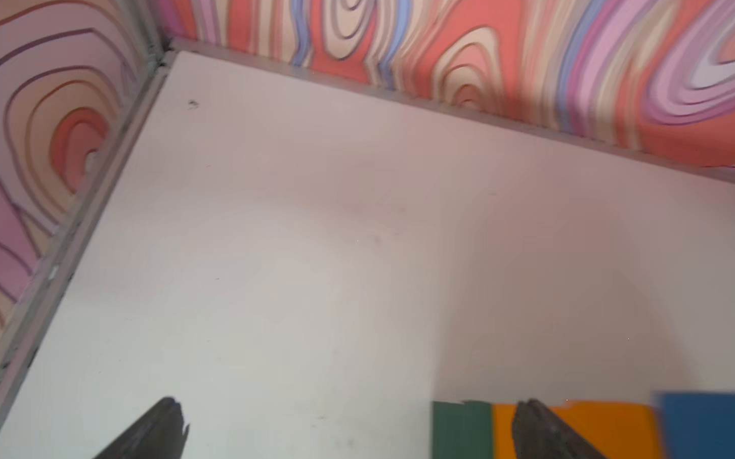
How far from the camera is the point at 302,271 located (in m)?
0.376

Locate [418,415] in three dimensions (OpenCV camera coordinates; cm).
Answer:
(4.9, 17.4, 34.6)

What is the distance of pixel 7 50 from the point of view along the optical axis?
11.14 inches

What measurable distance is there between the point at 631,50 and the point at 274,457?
1.983ft

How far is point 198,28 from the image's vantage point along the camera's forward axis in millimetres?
472

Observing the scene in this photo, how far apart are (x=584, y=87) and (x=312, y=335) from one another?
1.615 ft

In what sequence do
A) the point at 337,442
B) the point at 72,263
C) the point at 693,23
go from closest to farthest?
the point at 337,442
the point at 72,263
the point at 693,23

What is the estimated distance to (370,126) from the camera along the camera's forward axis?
473 mm

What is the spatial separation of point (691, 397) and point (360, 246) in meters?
0.294

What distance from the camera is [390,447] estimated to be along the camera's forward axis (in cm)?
33.0

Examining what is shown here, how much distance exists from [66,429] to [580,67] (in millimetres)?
694

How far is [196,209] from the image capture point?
376mm

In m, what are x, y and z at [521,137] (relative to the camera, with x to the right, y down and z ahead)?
(0.228, -0.129, 0.525)

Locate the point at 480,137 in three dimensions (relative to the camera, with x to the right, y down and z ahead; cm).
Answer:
(16.3, -12.6, 50.7)

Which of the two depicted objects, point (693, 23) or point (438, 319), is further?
point (693, 23)

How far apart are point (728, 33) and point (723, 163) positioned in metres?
0.258

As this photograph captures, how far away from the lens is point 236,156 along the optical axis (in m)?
0.412

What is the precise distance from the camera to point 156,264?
0.345 metres

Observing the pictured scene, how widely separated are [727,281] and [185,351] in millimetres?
691

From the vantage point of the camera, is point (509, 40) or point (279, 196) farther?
point (509, 40)

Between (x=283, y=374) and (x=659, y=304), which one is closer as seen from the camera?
(x=283, y=374)

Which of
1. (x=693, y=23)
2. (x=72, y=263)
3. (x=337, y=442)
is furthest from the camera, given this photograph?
(x=693, y=23)

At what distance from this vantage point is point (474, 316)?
15.74 inches
